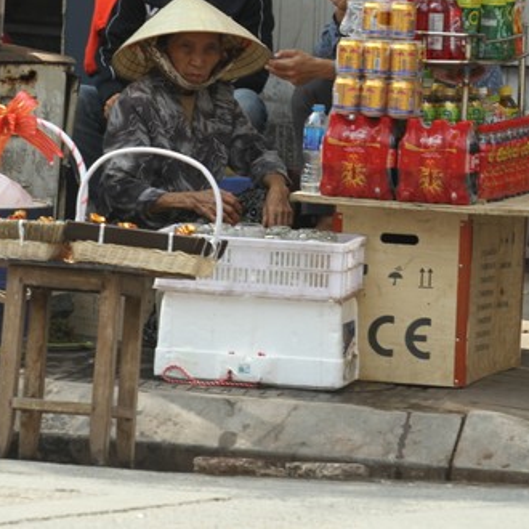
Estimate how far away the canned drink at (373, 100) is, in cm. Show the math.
Endpoints: (373, 78), (373, 117)
True size ≈ 13.2 cm
Apparent size = 117 − 78 = 39 px
Focal length ≈ 4650 px
Depth = focal length × true size ÷ apparent size = 4650 × 13.2 ÷ 39 = 1573.8 cm
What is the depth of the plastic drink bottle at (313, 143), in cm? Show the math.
Endpoints: (317, 105), (307, 191)
True size ≈ 30.8 cm
Apparent size = √((317 − 307)² + (191 − 105)²) = 87 px
Depth = focal length × true size ÷ apparent size = 4650 × 30.8 ÷ 87 = 1646.2 cm
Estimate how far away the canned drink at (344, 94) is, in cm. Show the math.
Endpoints: (346, 75), (346, 113)
True size ≈ 12.9 cm
Apparent size = 113 − 75 = 38 px
Depth = focal length × true size ÷ apparent size = 4650 × 12.9 ÷ 38 = 1578.6 cm
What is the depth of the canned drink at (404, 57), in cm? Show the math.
Endpoints: (406, 40), (406, 78)
True size ≈ 12.7 cm
Apparent size = 78 − 40 = 38 px
Depth = focal length × true size ÷ apparent size = 4650 × 12.7 ÷ 38 = 1554.1 cm
